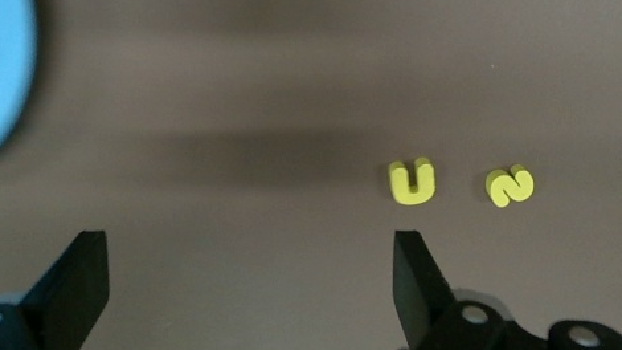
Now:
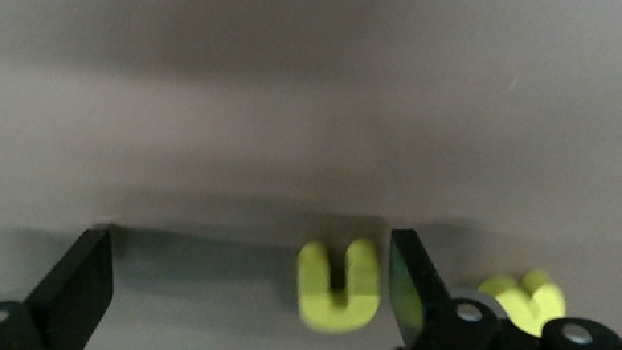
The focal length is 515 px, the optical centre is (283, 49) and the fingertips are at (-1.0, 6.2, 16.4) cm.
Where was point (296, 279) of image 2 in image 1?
[389, 179]
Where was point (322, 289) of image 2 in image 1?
[404, 185]
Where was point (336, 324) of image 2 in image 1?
[413, 199]
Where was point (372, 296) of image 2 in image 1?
[431, 183]
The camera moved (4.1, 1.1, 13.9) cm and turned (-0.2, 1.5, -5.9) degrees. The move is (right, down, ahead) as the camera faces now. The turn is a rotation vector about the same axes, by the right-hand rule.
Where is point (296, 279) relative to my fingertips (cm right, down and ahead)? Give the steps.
Match in image 1: (389, 179)
Lens distortion: small
Corrected for the turn = (389, 179) rotated by (0.2, -1.5, 5.9) degrees = (361, 186)
Shift in y = 186 - 279 = -93 px
Pixels from centre = 186 - 49 = 137 px
Depth = (focal length * move down - pixels from centre * move ahead) / shift = (515 * 1.1 - 137 * 13.9) / (-93) = (566.5 - 1904.3) / (-93) = -1337.8 / (-93) = 14.4 cm
Right of the camera = (x - centre x) * depth / focal length = (296 - 283) * 14.4 / 515 = 0.4 cm
Down from the camera = (y - centre y) * depth / focal length = (279 - 49) * 14.4 / 515 = 6.4 cm
From the fingertips = (right, down, depth) - fingertips = (0.4, 6.4, 14.4) - (-1.0, 6.2, 16.4) = (1.4, 0.2, -2.0) cm
Between the fingers? yes
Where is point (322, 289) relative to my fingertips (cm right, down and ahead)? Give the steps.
Match in image 1: (404, 185)
Lens distortion: small
Corrected for the turn = (404, 185) rotated by (0.2, -1.5, 5.9) degrees = (375, 193)
Shift in y = 193 - 289 = -96 px
Pixels from centre = 193 - 49 = 144 px
Depth = (focal length * move down - pixels from centre * move ahead) / shift = (515 * 1.1 - 144 * 13.9) / (-96) = (566.5 - 2001.6) / (-96) = -1435.1 / (-96) = 14.9 cm
Right of the camera = (x - centre x) * depth / focal length = (322 - 283) * 14.9 / 515 = 1.1 cm
Down from the camera = (y - centre y) * depth / focal length = (289 - 49) * 14.9 / 515 = 6.9 cm
From the fingertips = (right, down, depth) - fingertips = (1.1, 6.9, 14.9) - (-1.0, 6.2, 16.4) = (2.1, 0.7, -1.5) cm
Between the fingers? maybe
